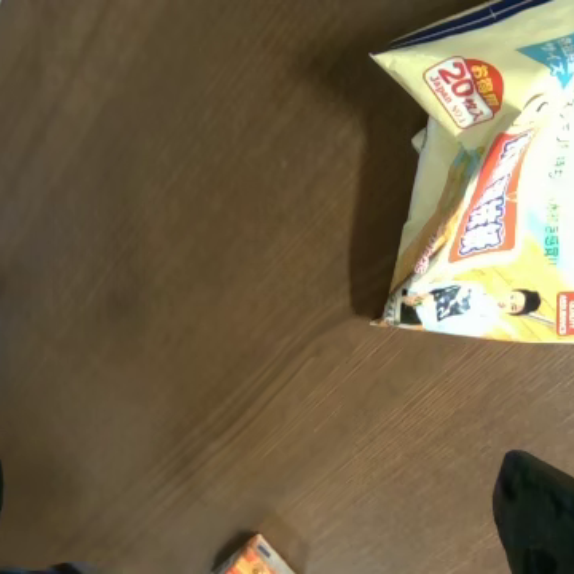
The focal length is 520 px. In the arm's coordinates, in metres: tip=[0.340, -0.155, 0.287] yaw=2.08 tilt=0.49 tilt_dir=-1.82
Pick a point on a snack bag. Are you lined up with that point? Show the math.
Snack bag: at (511, 70)
Where the gripper would land: (391, 303)
Error right in the picture ~ 0.058 m
Error up in the picture ~ 0.120 m
Picture right, in the arm's axes = (cos(yaw), sin(yaw)) = (cos(2.08), sin(2.08)) = (-0.487, 0.873)
Picture up, in the arm's axes = (-sin(yaw), cos(yaw)) = (-0.873, -0.487)
Move = error right * picture right + error up * picture up = 0.058 * (-0.487, 0.873) + 0.120 * (-0.873, -0.487) = (-0.133, -0.008) m
Target = tip + move = (0.340, -0.155) + (-0.133, -0.008) = (0.207, -0.163) m
Length of the move = sqrt((-0.133)**2 + (-0.008)**2) = 0.133 m
Lined up (within 0.02 m)? 0.133 >= 0.02, so no
